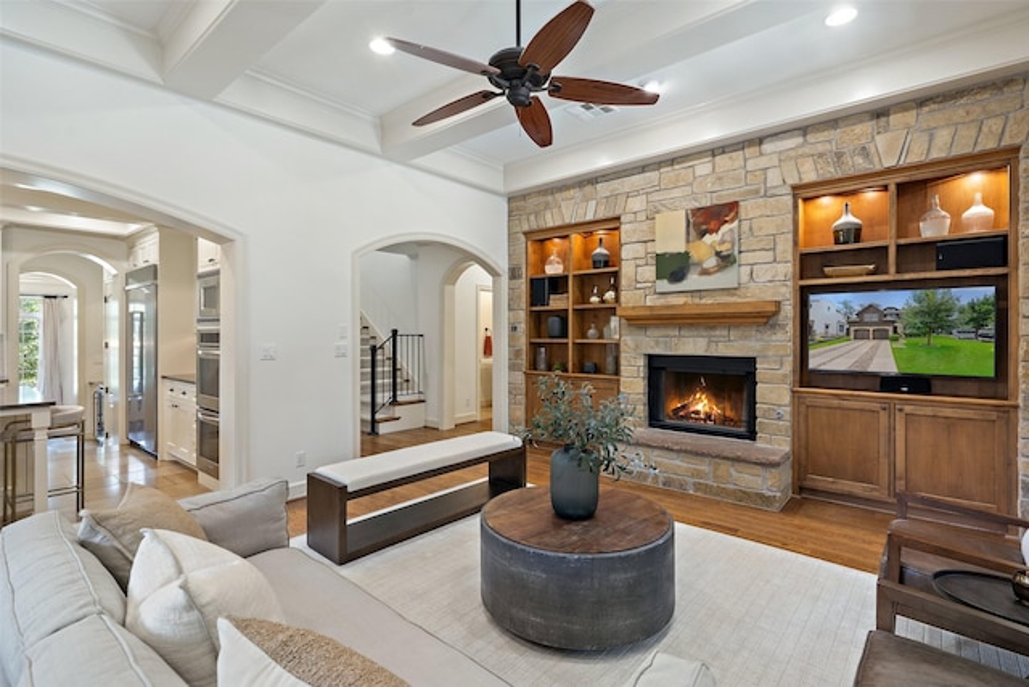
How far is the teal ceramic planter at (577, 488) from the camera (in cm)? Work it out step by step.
Endpoints: (573, 448), (573, 520)
Actual size ≈ 36.4 cm
Size in pixels = 520 − 448 = 72 px
Focal length ≈ 510 px
Distance from the camera = focal length × actual size ÷ size in pixels = 510 × 36.4 ÷ 72 = 257.8 cm
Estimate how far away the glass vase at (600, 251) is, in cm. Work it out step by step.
Endpoints: (600, 237), (600, 269)
Actual size ≈ 36.6 cm
Size in pixels = 269 − 237 = 32 px
Distance from the camera = focal length × actual size ÷ size in pixels = 510 × 36.6 ÷ 32 = 583.3 cm
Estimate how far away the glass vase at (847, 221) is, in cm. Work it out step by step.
Endpoints: (846, 201), (846, 245)
Actual size ≈ 35.5 cm
Size in pixels = 245 − 201 = 44 px
Distance from the camera = focal length × actual size ÷ size in pixels = 510 × 35.5 ÷ 44 = 411.5 cm
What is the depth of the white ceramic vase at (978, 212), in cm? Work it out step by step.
Endpoints: (978, 191), (978, 232)
Actual size ≈ 29.1 cm
Size in pixels = 232 − 191 = 41 px
Distance from the camera = focal length × actual size ÷ size in pixels = 510 × 29.1 ÷ 41 = 362.0 cm
